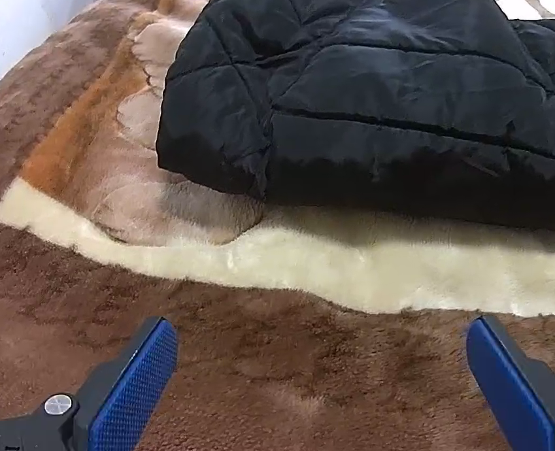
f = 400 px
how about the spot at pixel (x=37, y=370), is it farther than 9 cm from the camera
Yes.
